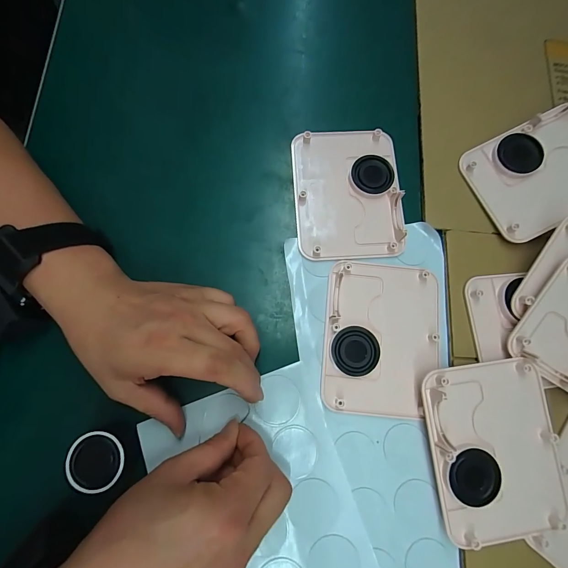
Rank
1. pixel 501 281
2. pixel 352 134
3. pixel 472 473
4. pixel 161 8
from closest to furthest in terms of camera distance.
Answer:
pixel 472 473 → pixel 501 281 → pixel 352 134 → pixel 161 8

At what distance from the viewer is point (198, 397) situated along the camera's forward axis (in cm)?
26.5

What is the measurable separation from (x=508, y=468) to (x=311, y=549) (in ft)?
0.525

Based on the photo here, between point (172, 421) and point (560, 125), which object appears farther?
point (560, 125)

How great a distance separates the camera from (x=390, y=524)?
0.820 feet

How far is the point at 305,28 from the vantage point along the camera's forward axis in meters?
0.340

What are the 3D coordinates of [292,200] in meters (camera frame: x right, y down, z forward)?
(0.008, -0.077, 0.304)

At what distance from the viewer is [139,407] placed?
238 mm

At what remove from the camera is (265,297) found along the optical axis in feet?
0.927

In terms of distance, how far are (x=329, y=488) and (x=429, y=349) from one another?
0.451 ft

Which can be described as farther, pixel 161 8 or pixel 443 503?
pixel 161 8

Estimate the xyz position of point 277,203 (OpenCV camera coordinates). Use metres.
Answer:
(-0.006, -0.074, 0.302)

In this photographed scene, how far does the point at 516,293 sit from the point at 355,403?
0.161m

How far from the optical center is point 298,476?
25.3 centimetres

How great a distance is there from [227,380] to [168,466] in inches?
2.59

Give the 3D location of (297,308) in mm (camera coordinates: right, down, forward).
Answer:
(12, 21, 281)

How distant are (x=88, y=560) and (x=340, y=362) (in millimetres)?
193

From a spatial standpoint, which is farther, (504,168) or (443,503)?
(504,168)

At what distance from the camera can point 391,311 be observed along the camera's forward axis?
282 millimetres

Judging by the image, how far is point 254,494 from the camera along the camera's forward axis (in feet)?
0.650

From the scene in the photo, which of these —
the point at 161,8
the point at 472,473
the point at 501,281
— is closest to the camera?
the point at 472,473

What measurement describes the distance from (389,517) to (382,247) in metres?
0.216

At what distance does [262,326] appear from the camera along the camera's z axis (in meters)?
0.279
